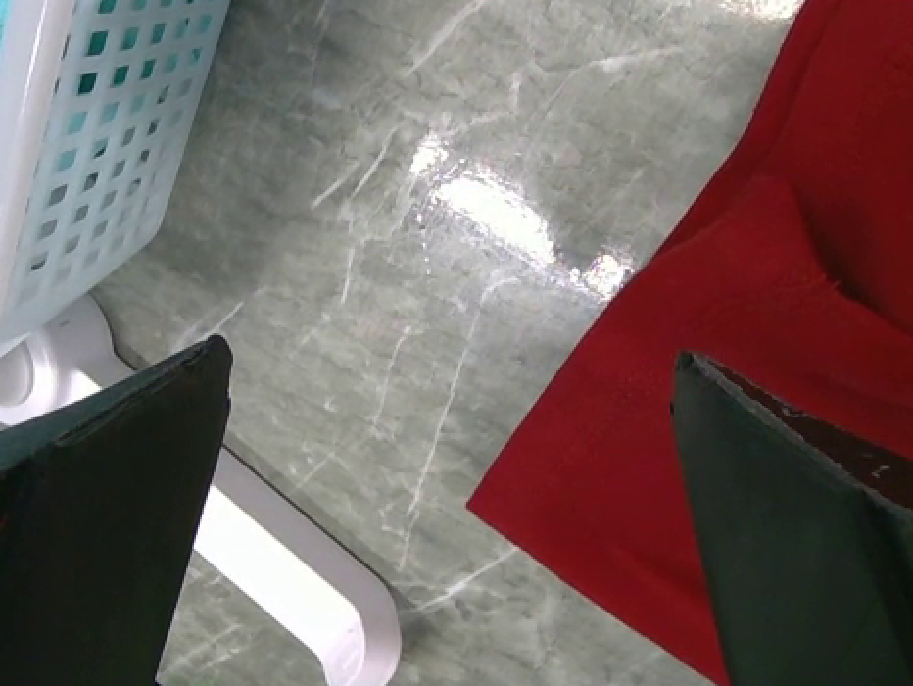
### After a 3 inches push forward along its pointing axis, is the end effector still shy of the red cloth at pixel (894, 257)?
(A) No (B) Yes
(A) No

### I need to line up with the red cloth. How far sideways?
(A) right: 4 inches (B) left: 4 inches
(A) right: 4 inches

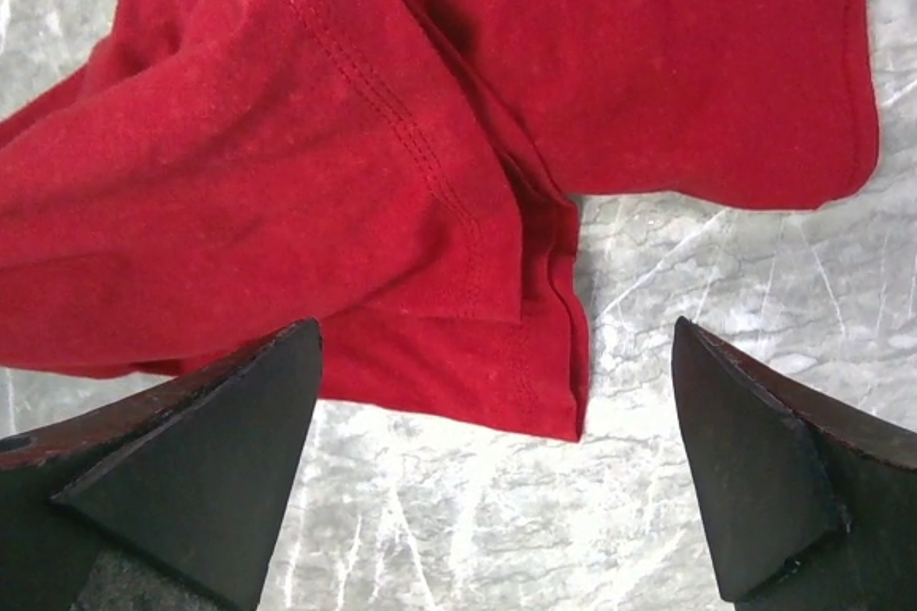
### After a 4 inches push forward along its pointing axis, is the end effector still shy of the red cloth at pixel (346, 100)?
(A) Yes (B) No
(B) No

